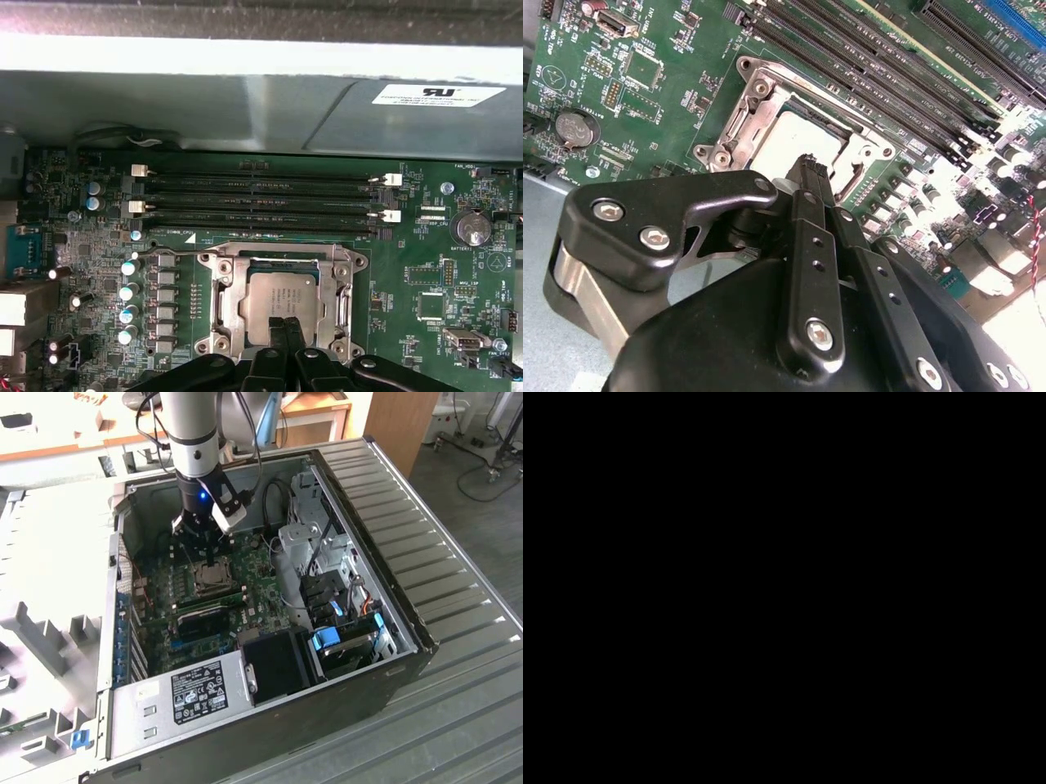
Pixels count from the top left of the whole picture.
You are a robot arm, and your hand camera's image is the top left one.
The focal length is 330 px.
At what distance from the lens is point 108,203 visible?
0.649ft

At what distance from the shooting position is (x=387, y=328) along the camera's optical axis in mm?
197

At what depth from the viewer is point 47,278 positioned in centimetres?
19.8

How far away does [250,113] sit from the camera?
126 mm

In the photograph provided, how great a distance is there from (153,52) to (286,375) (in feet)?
0.30

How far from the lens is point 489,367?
0.20m

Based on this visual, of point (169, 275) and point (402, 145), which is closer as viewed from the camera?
point (402, 145)

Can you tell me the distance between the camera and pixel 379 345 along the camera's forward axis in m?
0.20

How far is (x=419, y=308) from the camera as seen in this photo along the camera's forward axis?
19.7 cm

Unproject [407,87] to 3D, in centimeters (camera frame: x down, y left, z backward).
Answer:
(-3.0, -3.8, -8.4)

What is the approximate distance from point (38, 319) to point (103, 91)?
6.01 inches

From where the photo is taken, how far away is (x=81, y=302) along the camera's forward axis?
0.19 meters

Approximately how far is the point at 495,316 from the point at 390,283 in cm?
6.9

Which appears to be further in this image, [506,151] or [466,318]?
[466,318]

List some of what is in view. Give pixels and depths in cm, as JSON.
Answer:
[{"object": "coin battery", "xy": [471, 228], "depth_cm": 19.1}, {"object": "green board", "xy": [404, 273], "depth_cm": 19.7}]

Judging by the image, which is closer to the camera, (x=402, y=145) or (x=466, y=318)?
(x=402, y=145)

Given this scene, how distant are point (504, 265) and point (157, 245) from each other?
0.21 metres

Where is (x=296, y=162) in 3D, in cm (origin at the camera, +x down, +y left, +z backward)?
(-2.3, -2.2, -19.7)
